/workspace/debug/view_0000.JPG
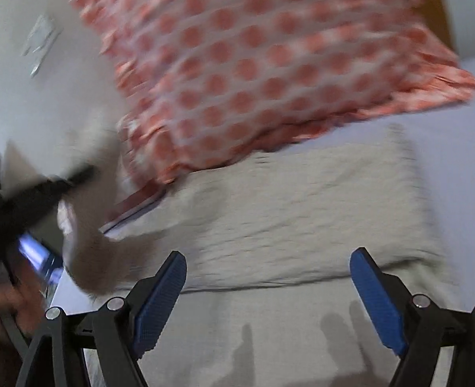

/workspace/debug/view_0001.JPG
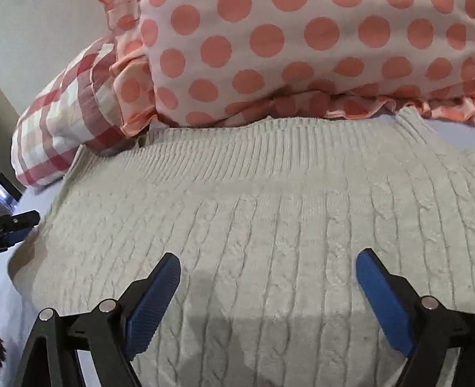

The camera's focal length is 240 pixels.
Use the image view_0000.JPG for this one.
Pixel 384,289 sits 7.1 cm from the camera.
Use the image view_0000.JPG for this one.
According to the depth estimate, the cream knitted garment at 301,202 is 24.3 cm from the camera.
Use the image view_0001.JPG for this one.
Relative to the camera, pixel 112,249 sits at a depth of 17.2 cm.
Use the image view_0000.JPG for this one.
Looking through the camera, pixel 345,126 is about 28.8 cm away.
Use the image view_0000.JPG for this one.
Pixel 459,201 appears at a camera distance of 13.8 cm.
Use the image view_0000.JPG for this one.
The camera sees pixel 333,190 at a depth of 22.9 cm.
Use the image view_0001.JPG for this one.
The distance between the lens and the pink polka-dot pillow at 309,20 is 14.6 cm.
